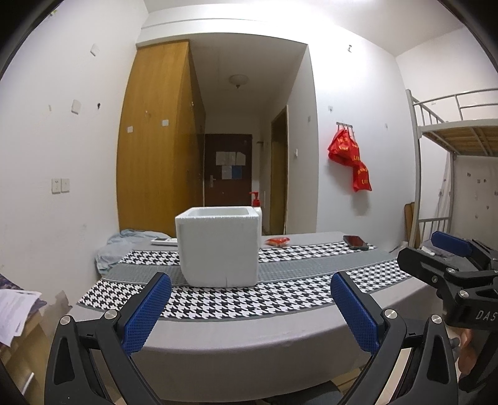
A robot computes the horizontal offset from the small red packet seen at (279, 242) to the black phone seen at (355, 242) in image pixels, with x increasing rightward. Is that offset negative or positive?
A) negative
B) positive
B
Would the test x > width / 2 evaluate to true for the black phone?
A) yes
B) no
A
